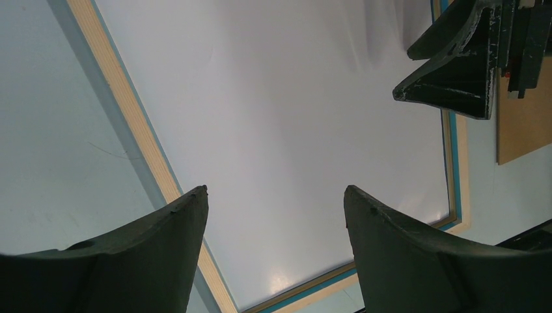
**Question:** Find the depth of point (509, 237). In inches, please. Leave out the unit.
**Answer:** 17.1

**Question:** Camera-to-point (180, 294) range in inches? Leave out the unit.
**Answer:** 4.2

**Question:** For this image, determine the depth of point (44, 132). In inches, please. Leave out the unit.
**Answer:** 9.2

**Question:** Quick sanity check: point (116, 202) more than 20 inches out from the camera? Return a boolean.
**Answer:** False

**Question:** If I drew a straight line from point (509, 237) to point (116, 202), how long would it be in inches? Leave out the unit.
**Answer:** 21.6

**Question:** For this image, determine the depth of point (67, 218). In inches, please. Leave out the unit.
**Answer:** 10.1

